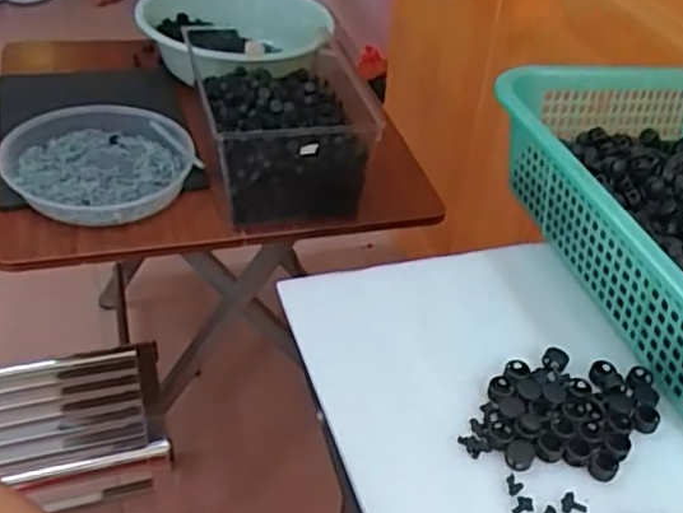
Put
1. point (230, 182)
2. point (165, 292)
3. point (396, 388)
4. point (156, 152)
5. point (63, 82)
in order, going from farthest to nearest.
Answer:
1. point (165, 292)
2. point (63, 82)
3. point (156, 152)
4. point (230, 182)
5. point (396, 388)

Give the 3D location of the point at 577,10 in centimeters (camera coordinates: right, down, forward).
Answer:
(44.6, -46.0, 134.9)

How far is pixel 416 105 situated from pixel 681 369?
1.254m

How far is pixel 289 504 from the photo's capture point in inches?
47.20

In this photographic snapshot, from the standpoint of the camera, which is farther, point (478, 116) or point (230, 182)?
point (478, 116)

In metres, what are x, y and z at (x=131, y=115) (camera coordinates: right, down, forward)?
(-0.296, -0.200, 1.093)

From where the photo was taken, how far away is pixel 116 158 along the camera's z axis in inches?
41.31

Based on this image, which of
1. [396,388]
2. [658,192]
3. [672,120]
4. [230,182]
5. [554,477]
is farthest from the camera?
[230,182]

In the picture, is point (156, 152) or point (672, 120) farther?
point (156, 152)

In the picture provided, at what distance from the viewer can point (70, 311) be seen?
74.94 inches

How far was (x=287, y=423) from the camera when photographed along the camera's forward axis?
1.316 metres

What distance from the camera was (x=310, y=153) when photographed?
91.1cm

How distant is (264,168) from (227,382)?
1.977ft

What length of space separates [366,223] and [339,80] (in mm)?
240

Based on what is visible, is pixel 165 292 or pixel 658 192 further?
pixel 165 292

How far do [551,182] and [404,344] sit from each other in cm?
18.7

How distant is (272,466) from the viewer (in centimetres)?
126.6

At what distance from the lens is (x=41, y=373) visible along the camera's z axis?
106.0 centimetres

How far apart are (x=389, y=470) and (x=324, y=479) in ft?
2.734

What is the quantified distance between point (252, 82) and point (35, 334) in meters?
1.147

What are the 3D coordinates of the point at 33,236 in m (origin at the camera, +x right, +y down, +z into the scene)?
(-0.368, -0.022, 0.922)

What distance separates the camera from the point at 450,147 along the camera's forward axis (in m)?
1.565

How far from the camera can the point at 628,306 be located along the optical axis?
1.599 ft
